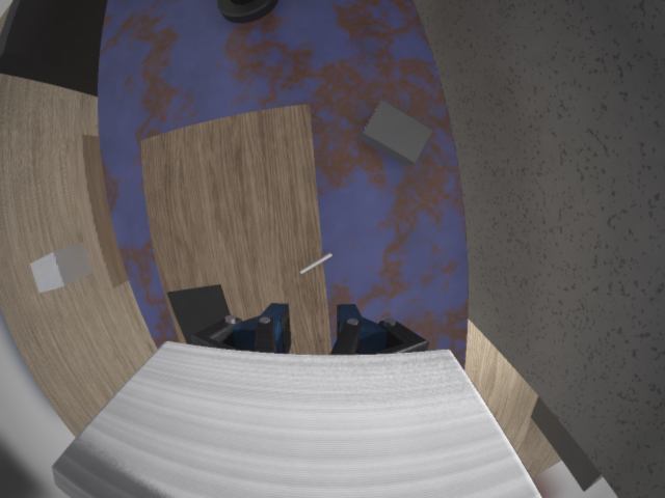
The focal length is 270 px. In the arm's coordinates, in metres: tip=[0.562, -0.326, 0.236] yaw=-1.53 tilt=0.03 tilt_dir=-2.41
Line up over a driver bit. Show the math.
Driver bit: at (316, 263)
Where the gripper would land: (322, 237)
Offset right in the picture ≈ -0.008 m
Offset up in the picture ≈ -0.032 m
Picture right, in the arm's axes = (cos(yaw), sin(yaw)) = (cos(-1.53), sin(-1.53)) = (0.041, -0.999)
Picture up, in the arm's axes = (-sin(yaw), cos(yaw)) = (0.999, 0.041)
Move = offset right × picture right + offset up × picture up = -0.008 × (0.041, -0.999) + (-0.032) × (0.999, 0.041) = (-0.032, 0.007) m
Goal = tip + move = (0.562, -0.326) + (-0.032, 0.007) = (0.530, -0.319) m
Distance to move = √((-0.032)² + 0.007²) = 0.033 m
Lined up before moving (within 0.02 m)? 0.033 ≥ 0.02, so no
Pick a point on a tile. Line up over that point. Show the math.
Tile: at (198, 308)
Where the gripper would land: (322, 237)
Offset right in the picture ≈ -0.191 m
Offset up in the picture ≈ -0.107 m
Picture right, in the arm's axes = (cos(yaw), sin(yaw)) = (cos(-1.53), sin(-1.53)) = (0.041, -0.999)
Picture up, in the arm's axes = (-sin(yaw), cos(yaw)) = (0.999, 0.041)
Move = offset right × picture right + offset up × picture up = -0.191 × (0.041, -0.999) + (-0.107) × (0.999, 0.041) = (-0.115, 0.186) m
Goal = tip + move = (0.562, -0.326) + (-0.115, 0.186) = (0.447, -0.140) m
Distance to move = √((-0.115)² + 0.186²) = 0.219 m
Lined up before moving (within 0.02 m)? 0.219 ≥ 0.02, so no
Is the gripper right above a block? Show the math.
Block: at (395, 134)
Where the gripper would land: (322, 237)
Offset right in the picture ≈ 0.082 m
Offset up in the picture ≈ 0.128 m
Picture right, in the arm's axes = (cos(yaw), sin(yaw)) = (cos(-1.53), sin(-1.53)) = (0.041, -0.999)
Picture up, in the arm's axes = (-sin(yaw), cos(yaw)) = (0.999, 0.041)
Move = offset right × picture right + offset up × picture up = 0.082 × (0.041, -0.999) + 0.128 × (0.999, 0.041) = (0.131, -0.077) m
Goal = tip + move = (0.562, -0.326) + (0.131, -0.077) = (0.693, -0.403) m
Distance to move = √(0.131² + (-0.077)²) = 0.152 m
Lined up (within 0.02 m)? 0.152 ≥ 0.02, so no
